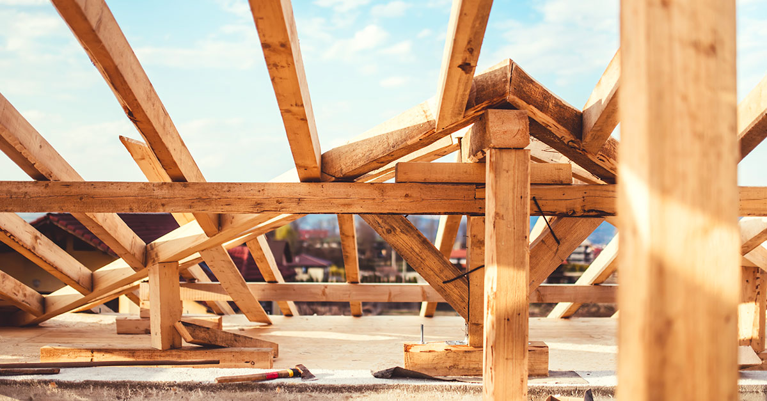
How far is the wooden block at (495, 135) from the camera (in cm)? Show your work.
Edges: (462, 146), (529, 126)
Real size: about 34.9 cm
Size in pixels = sqrt((529 - 462)^2 + (146 - 126)^2) = 70 px
Focal length: about 520 px
Distance from the camera = focal length * real size / size in pixels = 520 * 34.9 / 70 = 259.3 cm
